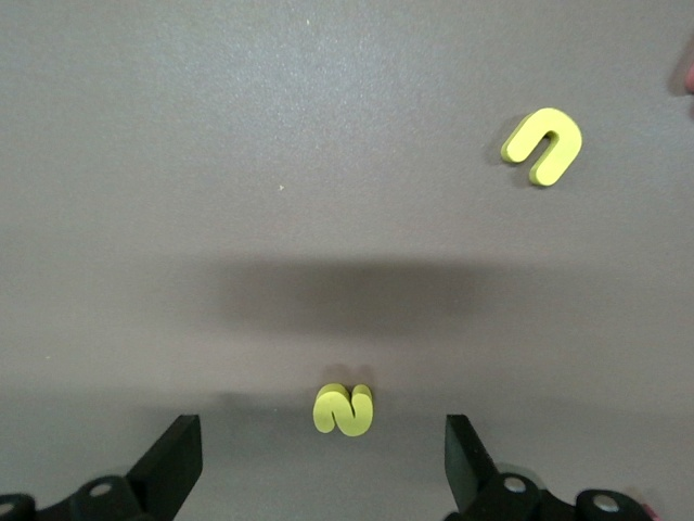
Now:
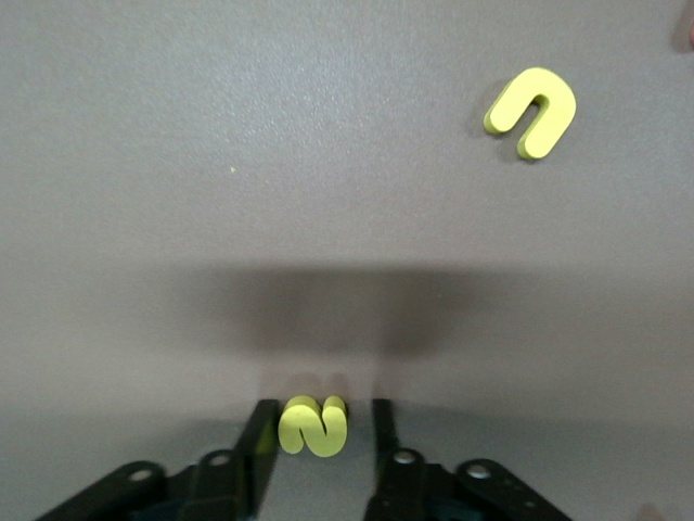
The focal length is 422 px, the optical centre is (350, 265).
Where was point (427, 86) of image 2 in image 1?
[453, 119]
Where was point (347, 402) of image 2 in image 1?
[372, 389]
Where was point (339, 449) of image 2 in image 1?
[366, 430]
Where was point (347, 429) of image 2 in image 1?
[373, 413]
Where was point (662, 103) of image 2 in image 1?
[657, 139]
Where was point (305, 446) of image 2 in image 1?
[336, 427]
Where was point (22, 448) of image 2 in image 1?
[93, 420]
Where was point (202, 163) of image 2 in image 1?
[255, 181]
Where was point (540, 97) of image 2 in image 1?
[551, 132]
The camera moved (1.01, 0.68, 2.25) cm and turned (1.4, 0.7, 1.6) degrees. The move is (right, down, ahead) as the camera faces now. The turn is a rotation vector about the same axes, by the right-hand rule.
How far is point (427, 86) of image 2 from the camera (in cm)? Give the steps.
Match in image 1: (453, 119)
Lens distortion: small
Corrected for the turn = (453, 119) rotated by (-1.4, -0.7, -1.6) degrees = (443, 128)
Disparity in y = 128 - 86 = 42 px
Pixels from centre = 128 - 265 = -137 px
Depth = (focal length * move down - pixels from centre * move ahead) / disparity = (422 * 0.68 - (-137) * 2.25) / 42 = (286.96 - (-308.25)) / 42 = 595.21 / 42 = 14.2 cm
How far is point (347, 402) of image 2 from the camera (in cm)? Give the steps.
Match in image 1: (372, 389)
Lens distortion: small
Corrected for the turn = (372, 389) rotated by (-1.4, -0.7, -1.6) degrees = (371, 400)
Disparity in x = 371 - 347 = 24 px
Pixels from centre = 371 - 350 = 21 px
Depth = (focal length * move right - pixels from centre * move ahead) / disparity = (422 * 1.01 - 21 * 2.25) / 24 = (426.22 - 47.25) / 24 = 378.97 / 24 = 15.8 cm
